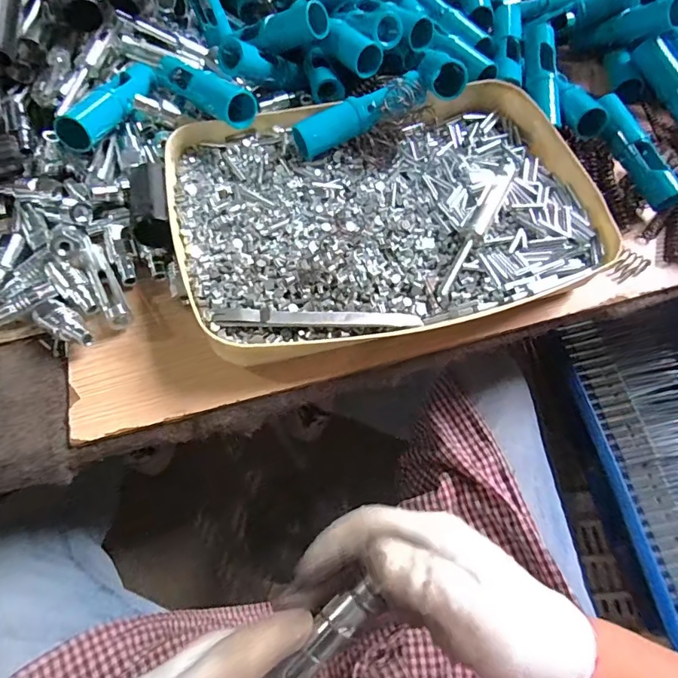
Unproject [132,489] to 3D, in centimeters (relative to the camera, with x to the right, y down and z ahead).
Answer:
(-35.9, 25.7, 84.0)

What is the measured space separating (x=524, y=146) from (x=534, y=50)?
0.115m

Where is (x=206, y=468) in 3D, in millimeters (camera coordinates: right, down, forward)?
(-247, 239, 901)

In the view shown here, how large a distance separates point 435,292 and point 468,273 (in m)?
0.034

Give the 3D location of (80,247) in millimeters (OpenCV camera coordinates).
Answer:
(-202, -73, 361)

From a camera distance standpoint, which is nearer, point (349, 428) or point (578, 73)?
point (578, 73)

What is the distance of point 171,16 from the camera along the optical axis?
43.7cm

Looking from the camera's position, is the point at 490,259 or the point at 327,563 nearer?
the point at 327,563

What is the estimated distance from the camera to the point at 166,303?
362 mm

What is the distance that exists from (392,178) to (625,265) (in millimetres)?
211

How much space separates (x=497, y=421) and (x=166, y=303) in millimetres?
341

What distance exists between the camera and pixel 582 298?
391 mm

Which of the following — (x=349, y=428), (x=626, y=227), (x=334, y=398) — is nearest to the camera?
(x=626, y=227)

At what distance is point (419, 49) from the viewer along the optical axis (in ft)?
1.373

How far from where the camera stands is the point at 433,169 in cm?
40.3

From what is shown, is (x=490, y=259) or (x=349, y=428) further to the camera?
(x=349, y=428)

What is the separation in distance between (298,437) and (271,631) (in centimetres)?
70.0

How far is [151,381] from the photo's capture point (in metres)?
0.339

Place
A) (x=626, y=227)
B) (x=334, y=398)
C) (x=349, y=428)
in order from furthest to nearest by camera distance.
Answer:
(x=349, y=428) > (x=334, y=398) > (x=626, y=227)

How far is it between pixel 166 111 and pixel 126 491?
676 mm

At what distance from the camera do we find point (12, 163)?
1.294ft

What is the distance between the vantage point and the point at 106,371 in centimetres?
34.0

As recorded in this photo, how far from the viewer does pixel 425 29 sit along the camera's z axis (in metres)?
0.402
